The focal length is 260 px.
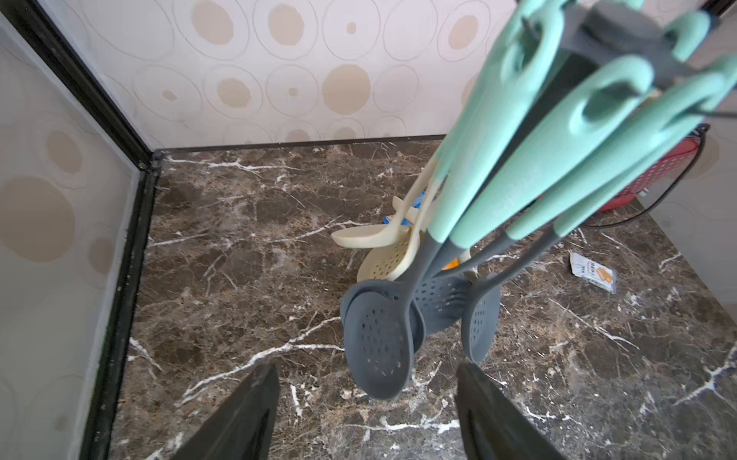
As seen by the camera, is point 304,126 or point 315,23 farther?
point 304,126

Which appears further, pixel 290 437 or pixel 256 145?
pixel 256 145

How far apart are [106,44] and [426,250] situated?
22.09 inches

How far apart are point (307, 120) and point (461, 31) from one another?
353 millimetres

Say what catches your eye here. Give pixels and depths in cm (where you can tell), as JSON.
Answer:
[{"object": "skimmer", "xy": [379, 345]}, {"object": "white packet", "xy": [594, 273], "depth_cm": 52.0}]

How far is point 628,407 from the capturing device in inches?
16.76

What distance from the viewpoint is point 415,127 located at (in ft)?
2.202

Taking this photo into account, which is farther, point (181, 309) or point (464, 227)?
point (181, 309)

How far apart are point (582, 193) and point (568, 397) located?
0.463 metres

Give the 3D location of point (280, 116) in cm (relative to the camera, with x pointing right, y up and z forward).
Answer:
(-18.6, 23.0, 56.0)

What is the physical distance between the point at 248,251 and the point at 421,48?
494 mm

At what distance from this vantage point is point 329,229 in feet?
1.644

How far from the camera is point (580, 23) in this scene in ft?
0.341

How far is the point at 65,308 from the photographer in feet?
1.170

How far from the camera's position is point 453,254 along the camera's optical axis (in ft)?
0.564

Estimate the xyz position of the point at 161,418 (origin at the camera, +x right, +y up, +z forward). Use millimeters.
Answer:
(-268, -234, 338)

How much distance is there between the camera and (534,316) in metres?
0.475

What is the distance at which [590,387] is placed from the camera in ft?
1.417
